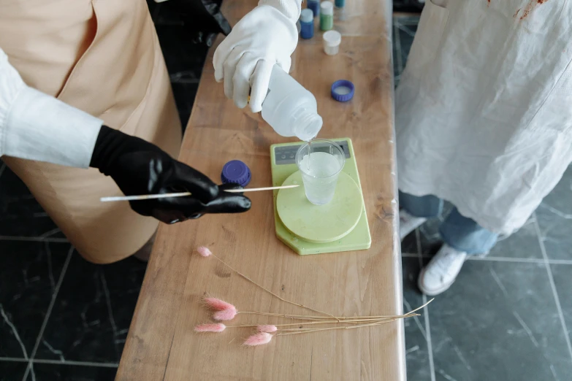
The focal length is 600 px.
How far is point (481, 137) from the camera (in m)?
0.98
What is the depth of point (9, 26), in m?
0.78
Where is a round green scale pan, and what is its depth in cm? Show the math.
Position in the image: (320, 214)
Edge pixels: (277, 211), (361, 210)
Apparent size = √((361 − 277)² + (211 − 210)²) = 84 px
Real size ≈ 12.1 cm
Depth = focal length × real size ÷ apparent size = 600 × 12.1 ÷ 84 = 86.4 cm
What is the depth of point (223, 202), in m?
0.80
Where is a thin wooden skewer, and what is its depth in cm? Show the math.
Position in the image: (184, 193)
Edge pixels: (99, 199), (298, 186)
Apparent size = √((298 − 99)² + (199 − 186)²) = 199 px
Real size ≈ 24.8 cm
Depth = focal length × real size ÷ apparent size = 600 × 24.8 ÷ 199 = 74.8 cm
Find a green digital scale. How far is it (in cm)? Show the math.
Position in the image: (318, 218)
Edge pixels: (270, 147), (353, 249)
Apparent size = √((353 − 270)² + (249 − 147)²) = 132 px
Real size ≈ 19.0 cm
Depth = focal length × real size ÷ apparent size = 600 × 19.0 ÷ 132 = 86.4 cm
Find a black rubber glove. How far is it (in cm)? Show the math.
Position in the image: (160, 178)
Edge pixels: (94, 149), (246, 210)
Apparent size = √((246 − 94)² + (210 − 149)²) = 164 px
Real size ≈ 21.4 cm
Depth = focal length × real size ÷ apparent size = 600 × 21.4 ÷ 164 = 78.3 cm
